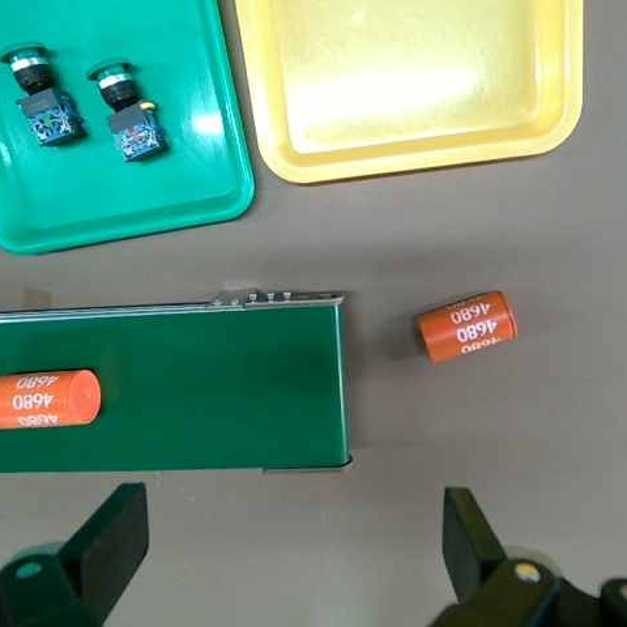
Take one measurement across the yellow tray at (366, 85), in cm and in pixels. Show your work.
Actual size ≈ 26.5 cm
Edge pixels: (250, 91), (580, 91)
Apparent size = 580 - 250 = 330 px
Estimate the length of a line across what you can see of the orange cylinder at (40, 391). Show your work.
Actual size ≈ 4.5 cm
Edge pixels: (39, 372), (42, 425)
Apparent size = √((42 - 39)² + (425 - 372)²) = 53 px
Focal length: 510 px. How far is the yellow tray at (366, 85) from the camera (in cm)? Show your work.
Depth = focal length · actual size / apparent size = 510 · 26.5 / 330 = 41.0 cm
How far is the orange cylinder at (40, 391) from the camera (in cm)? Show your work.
Depth = focal length · actual size / apparent size = 510 · 4.5 / 53 = 43.3 cm
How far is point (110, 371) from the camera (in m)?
0.44
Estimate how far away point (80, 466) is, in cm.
46.8
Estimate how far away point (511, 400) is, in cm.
50.1
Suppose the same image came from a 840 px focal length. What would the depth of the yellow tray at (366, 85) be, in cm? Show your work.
Depth = focal length · actual size / apparent size = 840 · 26.5 / 330 = 67.5 cm
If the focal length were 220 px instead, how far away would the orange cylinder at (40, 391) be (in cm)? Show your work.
Depth = focal length · actual size / apparent size = 220 · 4.5 / 53 = 18.7 cm
